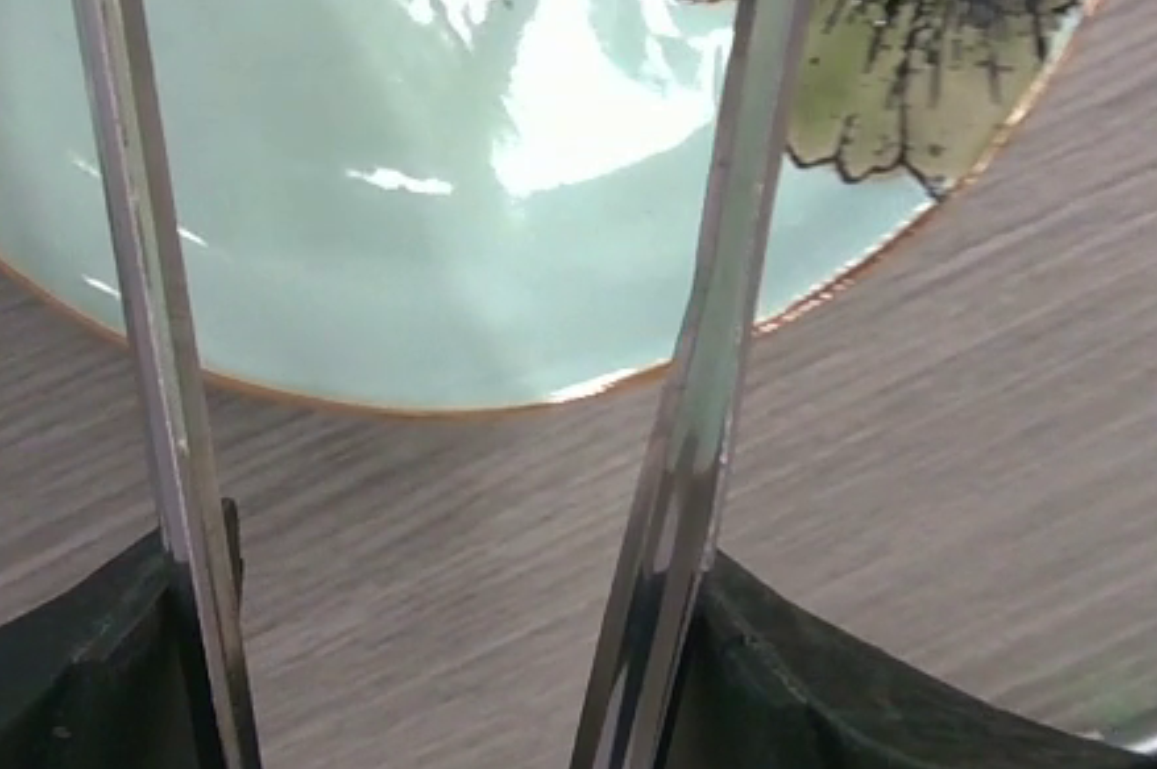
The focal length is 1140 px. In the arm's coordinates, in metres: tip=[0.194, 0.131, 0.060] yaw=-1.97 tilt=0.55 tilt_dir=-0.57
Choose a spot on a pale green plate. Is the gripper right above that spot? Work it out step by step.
Pale green plate: at (438, 61)
Going straight down, the gripper lands at: (403, 402)
Offset right in the image ~ 0.005 m
Offset up in the image ~ 0.058 m
Image right, in the arm's axes = (cos(yaw), sin(yaw)) = (cos(-1.97), sin(-1.97)) = (-0.389, -0.921)
Image up, in the arm's axes = (-sin(yaw), cos(yaw)) = (0.921, -0.389)
Move = offset right * image right + offset up * image up = 0.005 * (-0.389, -0.921) + 0.058 * (0.921, -0.389) = (0.051, -0.027) m
Goal = tip + move = (0.194, 0.131) + (0.051, -0.027) = (0.245, 0.104) m
Distance to move = sqrt(0.051**2 + (-0.027)**2) = 0.058 m
Lined up (within 0.02 m)? 0.058 >= 0.02, so no
